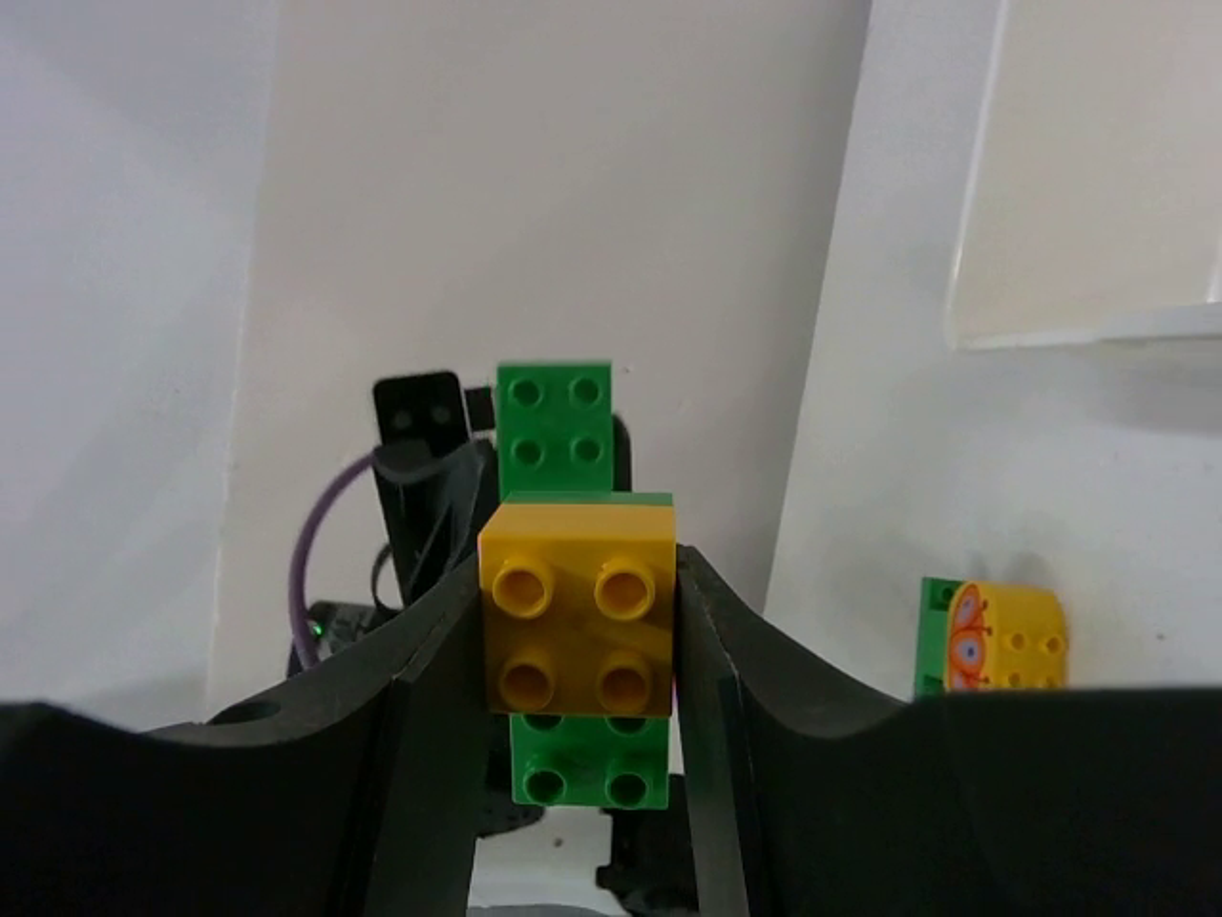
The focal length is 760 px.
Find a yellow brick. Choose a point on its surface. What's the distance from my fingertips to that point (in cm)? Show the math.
Where the fingertips would meet: at (588, 562), depth ≈ 14.9 cm
Yellow brick: at (575, 577), depth ≈ 12.1 cm
Forward = object depth - fingertip depth = 12.1 - 14.9 = -2.8 cm
Right of the fingertips ≈ -0.1 cm
Down from the fingertips ≈ -0.1 cm
Distance = √(forward² + right² + down²) = √((-2.8)² + (-0.1)² + (-0.1)²) = 2.8 cm
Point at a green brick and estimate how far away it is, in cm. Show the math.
Location: (604, 763)
Opposite edges: (513, 759), (667, 764)
Span in the image = √((667 - 513)² + (764 - 759)²) = 154 px
Real span ≈ 3.0 cm
Depth = focal length × real span / span in the image = 760 × 3.0 / 154 = 14.8 cm
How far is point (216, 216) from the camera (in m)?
0.72
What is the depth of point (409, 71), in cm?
72.0
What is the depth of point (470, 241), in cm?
74.5
